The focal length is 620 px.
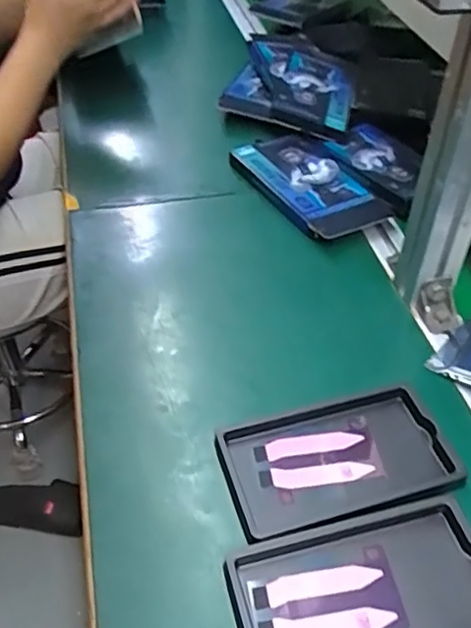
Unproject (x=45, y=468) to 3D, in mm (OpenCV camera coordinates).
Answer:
(-363, 296, 1185)

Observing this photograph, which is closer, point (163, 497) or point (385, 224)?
point (163, 497)

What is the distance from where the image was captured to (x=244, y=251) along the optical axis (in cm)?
62.8

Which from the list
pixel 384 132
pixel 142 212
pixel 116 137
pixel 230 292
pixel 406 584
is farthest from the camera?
pixel 116 137

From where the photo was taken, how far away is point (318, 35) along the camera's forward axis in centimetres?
94.6

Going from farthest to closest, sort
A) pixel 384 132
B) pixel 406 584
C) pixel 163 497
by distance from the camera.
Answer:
pixel 384 132 → pixel 163 497 → pixel 406 584

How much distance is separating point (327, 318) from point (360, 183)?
0.169m

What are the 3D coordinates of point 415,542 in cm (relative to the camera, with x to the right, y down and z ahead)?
(11.9, 15.2, 40.2)

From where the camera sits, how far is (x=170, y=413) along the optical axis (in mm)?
473

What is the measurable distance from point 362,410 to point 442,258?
153 mm

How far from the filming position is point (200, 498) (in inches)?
16.66

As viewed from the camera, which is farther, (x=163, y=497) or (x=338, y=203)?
(x=338, y=203)

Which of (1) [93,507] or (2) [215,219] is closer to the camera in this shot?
(1) [93,507]

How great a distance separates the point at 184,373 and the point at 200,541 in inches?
5.61

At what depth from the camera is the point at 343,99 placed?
29.95 inches

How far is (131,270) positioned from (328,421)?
250 millimetres

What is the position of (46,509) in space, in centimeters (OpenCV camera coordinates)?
(-34.4, 35.7, 112.5)

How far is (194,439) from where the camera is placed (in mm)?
453

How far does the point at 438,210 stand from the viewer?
49.3cm

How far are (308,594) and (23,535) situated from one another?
0.920 meters

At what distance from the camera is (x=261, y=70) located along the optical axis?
2.720 feet

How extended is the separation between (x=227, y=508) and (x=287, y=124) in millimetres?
474

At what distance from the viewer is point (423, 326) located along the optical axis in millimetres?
546
